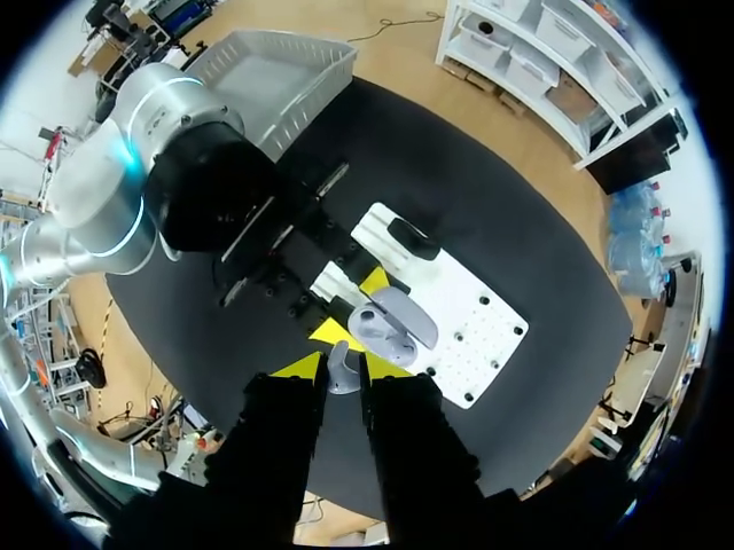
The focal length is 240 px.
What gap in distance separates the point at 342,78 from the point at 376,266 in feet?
1.127

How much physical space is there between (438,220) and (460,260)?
2.46 inches

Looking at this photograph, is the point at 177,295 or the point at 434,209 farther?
the point at 177,295

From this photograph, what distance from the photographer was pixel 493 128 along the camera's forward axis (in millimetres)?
1047

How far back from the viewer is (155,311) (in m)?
0.341

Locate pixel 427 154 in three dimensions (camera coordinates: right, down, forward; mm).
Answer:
(111, -167, 319)

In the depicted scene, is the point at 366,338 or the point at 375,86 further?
the point at 375,86

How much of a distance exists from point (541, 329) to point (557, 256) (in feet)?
0.402

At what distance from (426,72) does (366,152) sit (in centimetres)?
138.6

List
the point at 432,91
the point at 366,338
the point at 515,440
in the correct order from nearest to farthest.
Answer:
the point at 366,338, the point at 515,440, the point at 432,91

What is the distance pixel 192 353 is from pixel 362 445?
0.321m

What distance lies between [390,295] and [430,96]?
57.33 inches

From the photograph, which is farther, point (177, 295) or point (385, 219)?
point (177, 295)

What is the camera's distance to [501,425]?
0.284 metres

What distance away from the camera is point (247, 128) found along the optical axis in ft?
1.147

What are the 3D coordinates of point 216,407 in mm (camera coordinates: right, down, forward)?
(-238, 247, 325)

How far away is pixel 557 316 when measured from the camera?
0.285m

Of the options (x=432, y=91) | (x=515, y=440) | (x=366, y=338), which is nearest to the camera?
(x=366, y=338)

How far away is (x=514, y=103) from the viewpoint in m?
0.979

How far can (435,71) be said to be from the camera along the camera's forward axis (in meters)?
1.098

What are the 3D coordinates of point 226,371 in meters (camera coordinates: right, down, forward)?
(-0.200, 0.168, 0.325)

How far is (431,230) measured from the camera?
313mm

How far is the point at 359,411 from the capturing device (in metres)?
0.308
